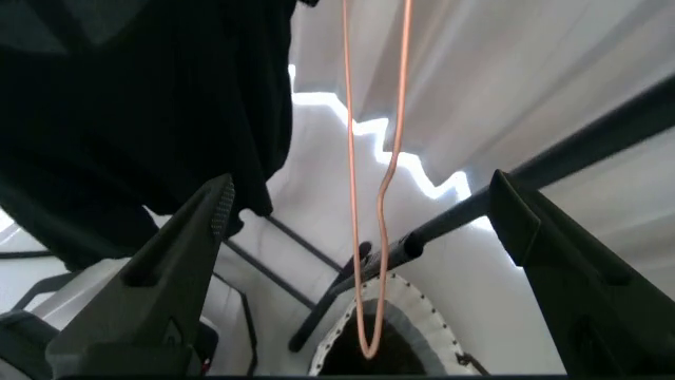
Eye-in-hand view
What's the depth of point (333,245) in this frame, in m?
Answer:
1.19 meters
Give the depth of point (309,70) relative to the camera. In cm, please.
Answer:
131 centimeters
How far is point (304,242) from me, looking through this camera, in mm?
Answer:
1175 millimeters
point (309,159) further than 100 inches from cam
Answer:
no
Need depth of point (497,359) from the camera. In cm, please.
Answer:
118 centimeters
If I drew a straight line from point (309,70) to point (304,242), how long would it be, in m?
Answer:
0.65 meters
